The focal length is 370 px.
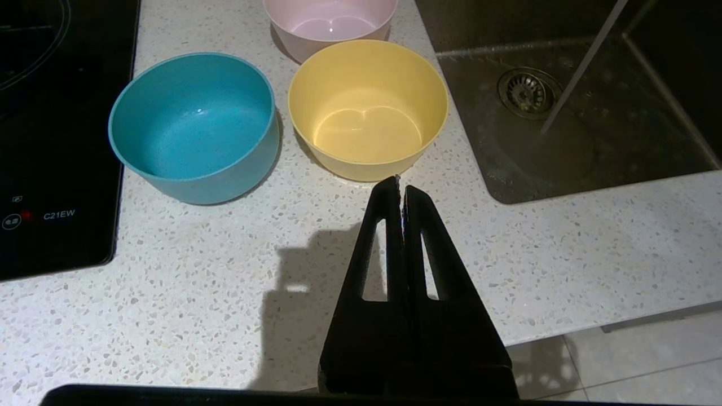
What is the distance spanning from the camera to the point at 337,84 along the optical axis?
1.002 ft

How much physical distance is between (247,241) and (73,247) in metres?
0.121

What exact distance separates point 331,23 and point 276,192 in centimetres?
19.7

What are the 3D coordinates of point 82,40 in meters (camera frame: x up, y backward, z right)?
(0.156, -0.342, -0.263)

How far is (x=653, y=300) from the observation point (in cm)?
24.9

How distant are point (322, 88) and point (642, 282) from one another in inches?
11.00

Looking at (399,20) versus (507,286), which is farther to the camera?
(399,20)

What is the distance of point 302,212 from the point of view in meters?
0.273

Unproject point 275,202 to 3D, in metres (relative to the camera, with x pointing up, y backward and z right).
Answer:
(0.002, -0.276, -0.064)

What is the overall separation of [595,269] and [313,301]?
0.201m

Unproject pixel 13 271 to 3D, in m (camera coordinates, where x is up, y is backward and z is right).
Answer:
(-0.045, -0.245, -0.235)

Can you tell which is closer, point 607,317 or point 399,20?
point 607,317

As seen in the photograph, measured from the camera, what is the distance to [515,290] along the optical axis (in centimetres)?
24.9

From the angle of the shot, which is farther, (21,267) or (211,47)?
(211,47)

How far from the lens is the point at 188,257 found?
0.838ft

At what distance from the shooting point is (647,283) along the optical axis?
0.255 m

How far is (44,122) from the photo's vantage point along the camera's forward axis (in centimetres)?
29.9

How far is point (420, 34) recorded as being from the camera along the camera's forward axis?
0.375 m

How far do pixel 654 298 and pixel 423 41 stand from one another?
0.972 ft

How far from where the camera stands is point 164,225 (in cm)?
26.6

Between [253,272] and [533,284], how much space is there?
0.194m
